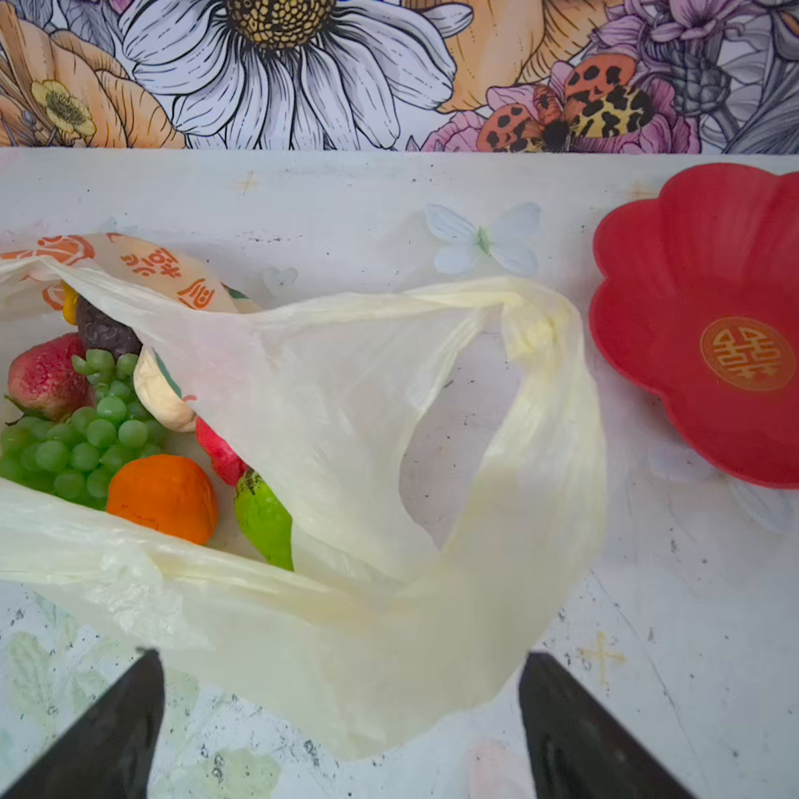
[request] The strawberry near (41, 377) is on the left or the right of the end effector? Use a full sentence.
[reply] For alignment with the strawberry near (41, 377), the direction of travel is left.
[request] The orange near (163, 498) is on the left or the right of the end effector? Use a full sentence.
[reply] For alignment with the orange near (163, 498), the direction of travel is left.
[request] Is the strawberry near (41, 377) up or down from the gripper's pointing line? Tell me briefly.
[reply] Move down.
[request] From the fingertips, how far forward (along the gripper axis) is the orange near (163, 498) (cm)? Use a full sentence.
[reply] The approach depth from the fingertips to the orange near (163, 498) is about 16.0 centimeters.
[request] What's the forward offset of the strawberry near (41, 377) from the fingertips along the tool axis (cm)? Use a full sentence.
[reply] Along where the gripper points, the separation between its tips and the strawberry near (41, 377) is 24.9 centimeters.
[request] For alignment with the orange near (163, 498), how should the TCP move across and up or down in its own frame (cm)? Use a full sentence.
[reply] It's 10.5 centimeters left and 7.1 centimeters down in the gripper's frame.
